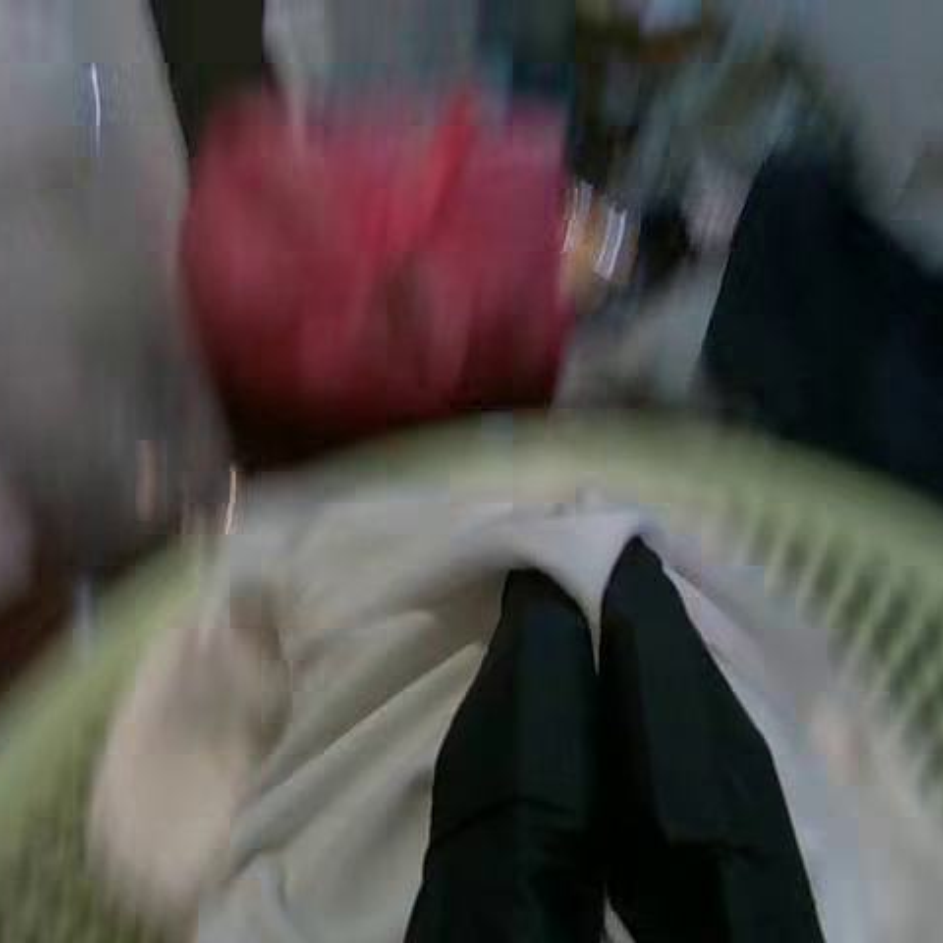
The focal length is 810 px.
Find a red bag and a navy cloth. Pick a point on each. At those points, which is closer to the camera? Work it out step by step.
Red bag: at (370, 264), depth: about 29.0 cm
Navy cloth: at (873, 354), depth: about 23.7 cm
Depths: 23.7 < 29.0
Closer: navy cloth
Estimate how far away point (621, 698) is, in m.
0.070
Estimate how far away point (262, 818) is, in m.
0.129
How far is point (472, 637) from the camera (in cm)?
11.9
